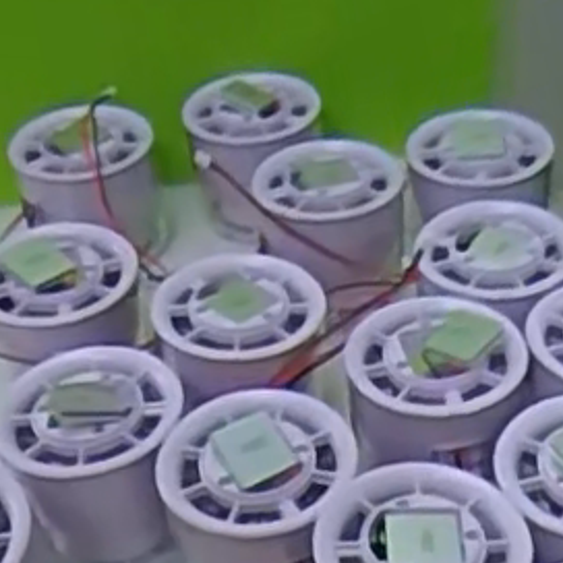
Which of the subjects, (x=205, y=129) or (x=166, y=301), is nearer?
(x=166, y=301)

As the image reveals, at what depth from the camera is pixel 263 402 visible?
38.0 cm

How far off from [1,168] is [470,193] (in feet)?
0.82

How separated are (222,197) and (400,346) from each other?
0.555ft

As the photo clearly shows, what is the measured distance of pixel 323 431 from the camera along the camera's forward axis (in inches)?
14.42

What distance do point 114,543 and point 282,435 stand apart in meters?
0.07

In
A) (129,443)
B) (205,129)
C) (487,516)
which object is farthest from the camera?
(205,129)

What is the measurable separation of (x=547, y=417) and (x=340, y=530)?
7.5 centimetres

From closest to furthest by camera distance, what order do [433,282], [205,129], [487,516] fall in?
[487,516], [433,282], [205,129]

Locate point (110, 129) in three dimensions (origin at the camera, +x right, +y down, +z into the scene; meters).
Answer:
(-0.070, -0.062, 0.519)

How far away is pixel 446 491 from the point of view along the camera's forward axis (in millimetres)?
340

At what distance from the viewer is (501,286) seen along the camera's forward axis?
422 mm

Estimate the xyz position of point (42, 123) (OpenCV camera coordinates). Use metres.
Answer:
(-0.095, -0.063, 0.509)

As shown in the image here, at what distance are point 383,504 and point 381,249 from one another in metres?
0.15

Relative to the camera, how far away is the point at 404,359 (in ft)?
1.30

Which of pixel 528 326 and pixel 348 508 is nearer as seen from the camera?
pixel 348 508

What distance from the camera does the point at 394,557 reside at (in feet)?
1.06

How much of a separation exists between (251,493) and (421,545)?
0.05m

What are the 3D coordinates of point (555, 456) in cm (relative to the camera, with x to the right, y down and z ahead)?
(7.9, 5.0, 34.7)

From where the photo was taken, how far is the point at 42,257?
43.5cm

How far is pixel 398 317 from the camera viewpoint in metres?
0.41

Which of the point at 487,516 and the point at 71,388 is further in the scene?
the point at 71,388

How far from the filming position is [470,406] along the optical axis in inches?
14.90
